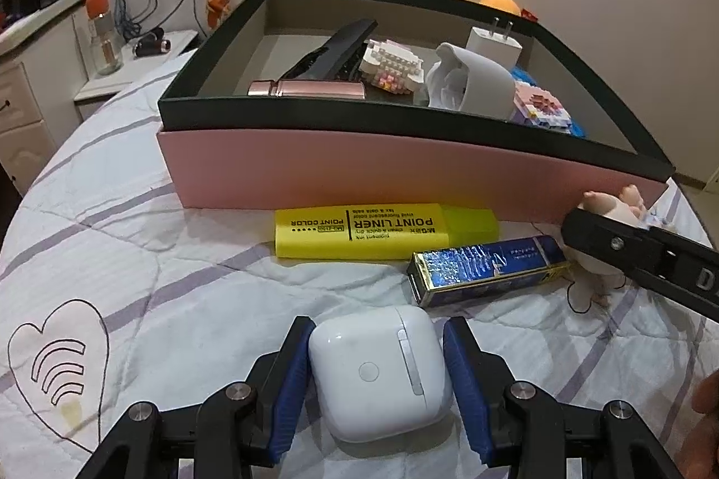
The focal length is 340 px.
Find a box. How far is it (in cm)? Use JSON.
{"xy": [454, 273], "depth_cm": 13.9}
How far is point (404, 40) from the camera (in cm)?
29.6
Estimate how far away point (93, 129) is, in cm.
17.0
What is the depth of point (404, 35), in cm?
29.7
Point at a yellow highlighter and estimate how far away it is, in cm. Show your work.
Position in the image: (346, 231)
Edges: (386, 204), (387, 259)
Size in pixels = sqrt((387 - 386)^2 + (259 - 204)^2) = 55 px
Actual size ≈ 2.5 cm
Distance from the camera = focal length * actual size / size in pixels = 340 * 2.5 / 55 = 15.5 cm
